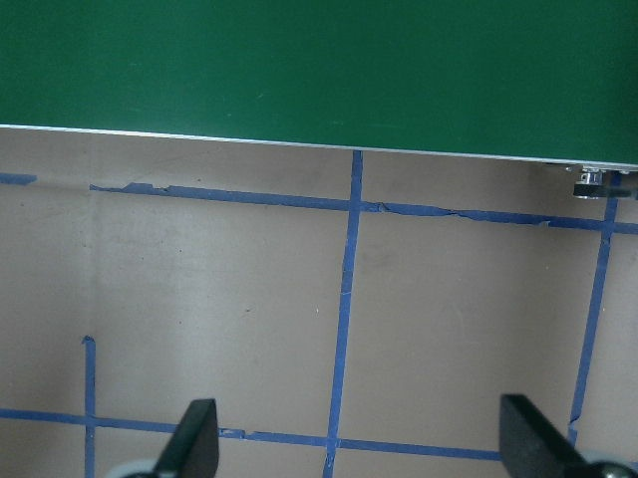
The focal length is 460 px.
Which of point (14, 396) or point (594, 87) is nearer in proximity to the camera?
point (594, 87)

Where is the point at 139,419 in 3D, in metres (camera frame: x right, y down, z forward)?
(-0.189, 0.188, 0.480)

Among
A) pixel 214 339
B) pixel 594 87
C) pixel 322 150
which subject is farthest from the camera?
pixel 214 339

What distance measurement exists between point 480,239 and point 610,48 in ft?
0.609

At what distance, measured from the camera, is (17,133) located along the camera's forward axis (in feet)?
1.433

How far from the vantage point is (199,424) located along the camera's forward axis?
5.00 inches

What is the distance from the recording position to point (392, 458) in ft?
1.578

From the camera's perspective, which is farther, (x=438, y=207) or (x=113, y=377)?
(x=113, y=377)

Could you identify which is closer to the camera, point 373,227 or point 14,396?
point 373,227

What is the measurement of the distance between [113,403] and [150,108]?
30.8cm

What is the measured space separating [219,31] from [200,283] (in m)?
0.231

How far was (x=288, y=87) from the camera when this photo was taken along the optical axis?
13.96 inches

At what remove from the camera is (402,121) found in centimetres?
35.5

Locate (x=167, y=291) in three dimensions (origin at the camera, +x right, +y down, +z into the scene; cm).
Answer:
(-15.1, 5.2, 45.8)

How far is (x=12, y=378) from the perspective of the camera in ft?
1.562

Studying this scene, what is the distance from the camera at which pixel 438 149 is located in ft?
1.166

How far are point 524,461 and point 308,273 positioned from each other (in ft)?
1.095

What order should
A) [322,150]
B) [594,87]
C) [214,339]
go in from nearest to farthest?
[594,87], [322,150], [214,339]

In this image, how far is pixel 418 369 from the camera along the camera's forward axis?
0.465 metres

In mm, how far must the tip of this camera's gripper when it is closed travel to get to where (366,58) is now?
274

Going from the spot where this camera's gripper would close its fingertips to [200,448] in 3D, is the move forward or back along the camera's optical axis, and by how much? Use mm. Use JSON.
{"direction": "back", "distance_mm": 34}

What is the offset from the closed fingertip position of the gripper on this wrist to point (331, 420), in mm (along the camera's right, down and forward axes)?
(-1, 129, 316)

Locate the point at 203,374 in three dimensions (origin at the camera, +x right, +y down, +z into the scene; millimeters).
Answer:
(-119, 138, 471)

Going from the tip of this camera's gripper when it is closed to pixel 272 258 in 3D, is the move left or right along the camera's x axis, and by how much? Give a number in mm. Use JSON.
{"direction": "left", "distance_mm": 59}

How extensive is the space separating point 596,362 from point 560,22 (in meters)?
0.323

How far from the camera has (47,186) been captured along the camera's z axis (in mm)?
444

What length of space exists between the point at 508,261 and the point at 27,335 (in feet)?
1.591
